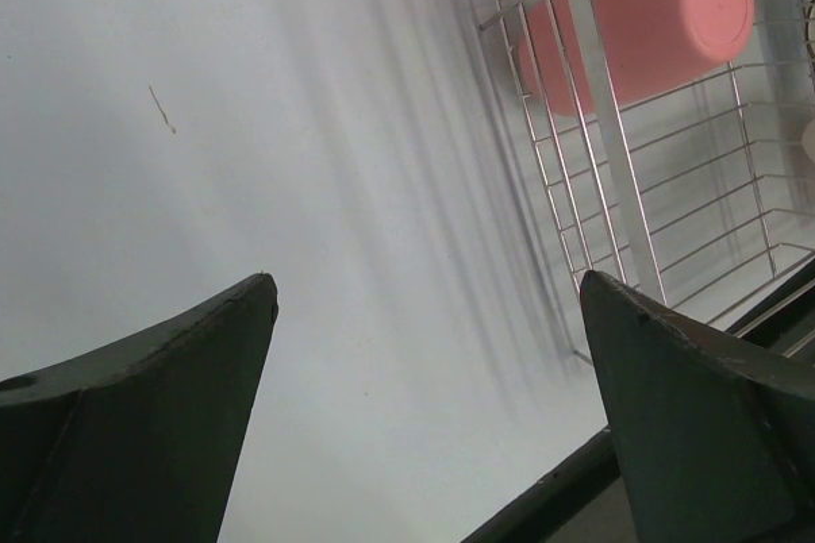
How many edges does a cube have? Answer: A cube has 12 edges.
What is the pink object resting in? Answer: The pink object is in the metal wire rack.
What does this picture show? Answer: Two dark gripper fingers are in front of a plain white surface, with a metal wire rack holding a pink object at the upper right.
How far are the fingers' ends from the pink cup seen at [631, 23]? A rough figure will do. Don't use digits. Answer: Seven inches
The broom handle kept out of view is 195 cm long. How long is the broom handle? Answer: The broom handle is 195 cm long.
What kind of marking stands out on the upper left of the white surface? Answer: There is a short, thin brownish line there.
